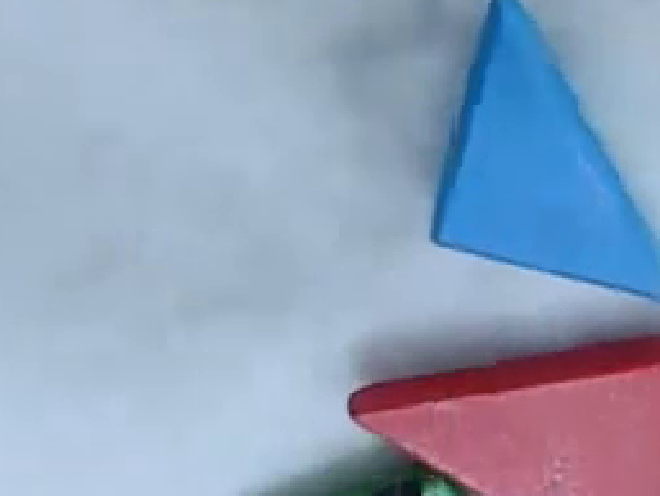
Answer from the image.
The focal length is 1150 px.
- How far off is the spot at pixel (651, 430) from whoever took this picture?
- 6.1 in
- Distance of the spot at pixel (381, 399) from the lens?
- 6.4 in
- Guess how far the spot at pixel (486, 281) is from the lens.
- 6.3 in
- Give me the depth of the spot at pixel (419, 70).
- 5.9 in
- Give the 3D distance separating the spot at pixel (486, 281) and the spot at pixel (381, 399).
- 0.9 in
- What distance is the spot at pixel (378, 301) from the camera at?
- 6.4 in
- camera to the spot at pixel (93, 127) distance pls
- 6.3 in
